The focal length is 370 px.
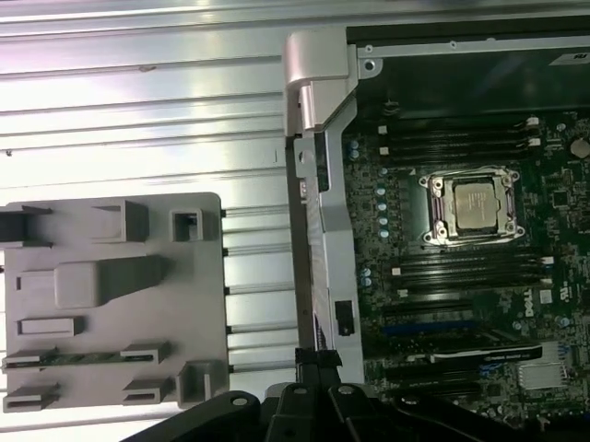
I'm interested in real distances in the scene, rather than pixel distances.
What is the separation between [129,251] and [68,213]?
7.4 cm

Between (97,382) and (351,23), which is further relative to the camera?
(351,23)

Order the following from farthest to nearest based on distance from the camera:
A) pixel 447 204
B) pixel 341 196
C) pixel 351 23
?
pixel 351 23, pixel 447 204, pixel 341 196

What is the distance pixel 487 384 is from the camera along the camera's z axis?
356 millimetres

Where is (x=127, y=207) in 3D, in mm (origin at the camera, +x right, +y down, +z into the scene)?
(-152, -17, 333)

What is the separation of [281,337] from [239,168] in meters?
0.178

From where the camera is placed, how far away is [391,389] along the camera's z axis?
1.159 ft

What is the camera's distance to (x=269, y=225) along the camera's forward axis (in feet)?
1.232

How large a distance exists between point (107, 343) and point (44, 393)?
6.7 centimetres

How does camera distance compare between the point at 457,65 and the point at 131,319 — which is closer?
the point at 457,65

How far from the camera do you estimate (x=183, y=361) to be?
1.189ft

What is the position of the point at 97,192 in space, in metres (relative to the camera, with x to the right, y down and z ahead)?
(-0.202, -0.035, 0.373)

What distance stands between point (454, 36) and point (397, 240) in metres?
0.193

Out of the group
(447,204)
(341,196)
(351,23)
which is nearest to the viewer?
(341,196)

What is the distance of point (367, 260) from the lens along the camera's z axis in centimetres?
35.8

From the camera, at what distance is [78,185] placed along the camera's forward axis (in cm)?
37.4

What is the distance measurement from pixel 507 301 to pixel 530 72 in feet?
0.704

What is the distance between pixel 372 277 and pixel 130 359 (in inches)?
9.62

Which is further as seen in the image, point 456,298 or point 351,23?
point 351,23

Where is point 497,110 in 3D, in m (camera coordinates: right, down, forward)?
(0.202, -0.114, 0.358)

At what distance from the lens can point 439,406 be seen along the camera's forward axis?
0.108 metres

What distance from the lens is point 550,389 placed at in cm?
35.7

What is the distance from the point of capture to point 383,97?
30.2 centimetres
